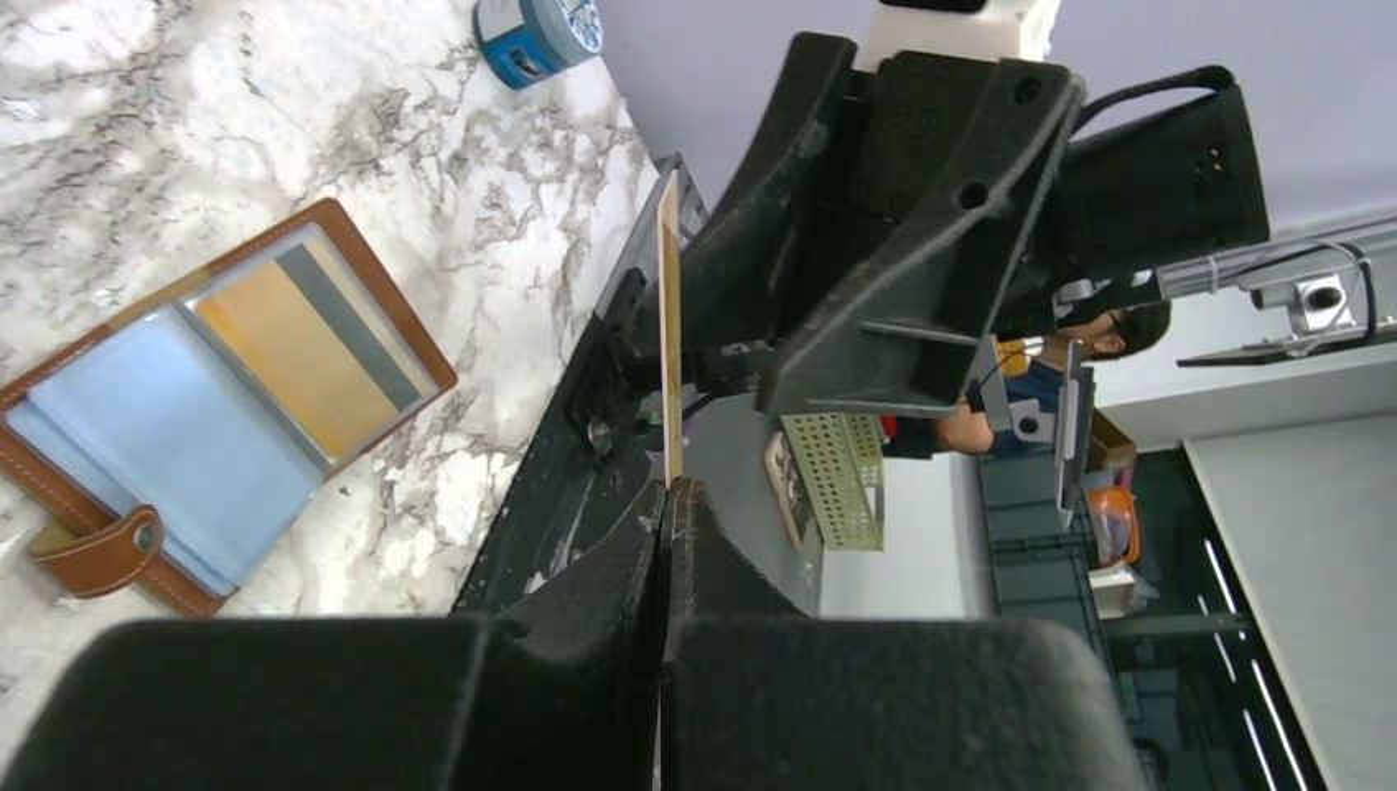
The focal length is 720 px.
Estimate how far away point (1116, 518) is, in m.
2.54
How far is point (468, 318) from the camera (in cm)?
44.6
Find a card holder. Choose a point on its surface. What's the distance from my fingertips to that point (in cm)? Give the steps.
Where the fingertips would meet: at (670, 493), depth ≈ 14.9 cm
Card holder: at (182, 427), depth ≈ 26.7 cm
Forward = object depth - fingertip depth = 26.7 - 14.9 = 11.8 cm
Right of the fingertips ≈ -19.1 cm
Down from the fingertips ≈ -1.0 cm
Straight-line distance = √(forward² + right² + down²) = √(11.8² + (-19.1)² + (-1.0)²) = 22.5 cm
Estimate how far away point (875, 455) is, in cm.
112.0
